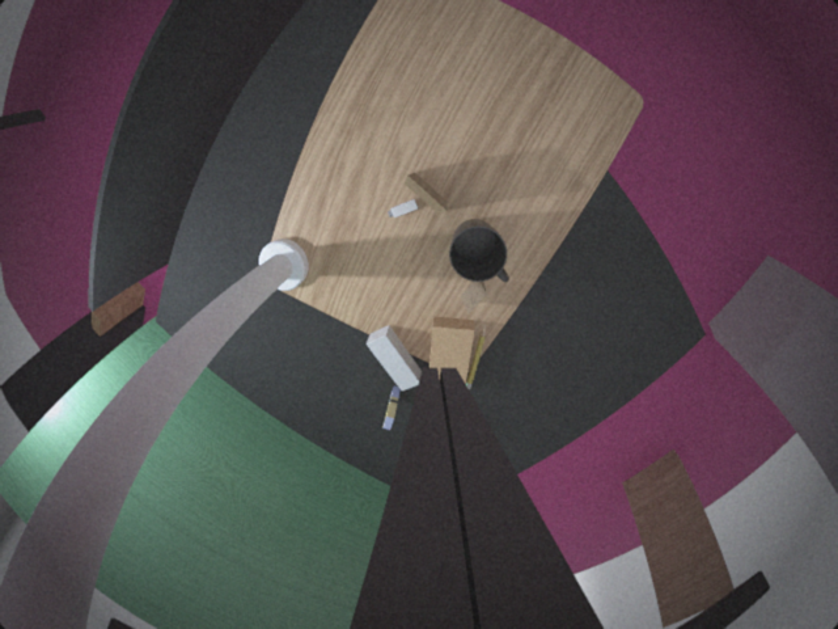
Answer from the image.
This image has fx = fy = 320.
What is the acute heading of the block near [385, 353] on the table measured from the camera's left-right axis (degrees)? 60
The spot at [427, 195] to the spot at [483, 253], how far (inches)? 5
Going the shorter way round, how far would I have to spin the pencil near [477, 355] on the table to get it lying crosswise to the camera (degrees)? 82
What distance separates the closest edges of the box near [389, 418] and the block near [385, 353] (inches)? 1
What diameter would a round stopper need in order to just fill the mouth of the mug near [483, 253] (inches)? 3
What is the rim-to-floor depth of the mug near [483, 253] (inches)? 3
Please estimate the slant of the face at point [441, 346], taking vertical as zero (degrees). 90
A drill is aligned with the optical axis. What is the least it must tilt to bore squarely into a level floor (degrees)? 29
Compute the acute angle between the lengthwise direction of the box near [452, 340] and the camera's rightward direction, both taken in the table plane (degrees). 87
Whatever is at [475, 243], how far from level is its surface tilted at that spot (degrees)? 0
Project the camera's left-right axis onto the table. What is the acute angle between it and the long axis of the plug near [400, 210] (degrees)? 22
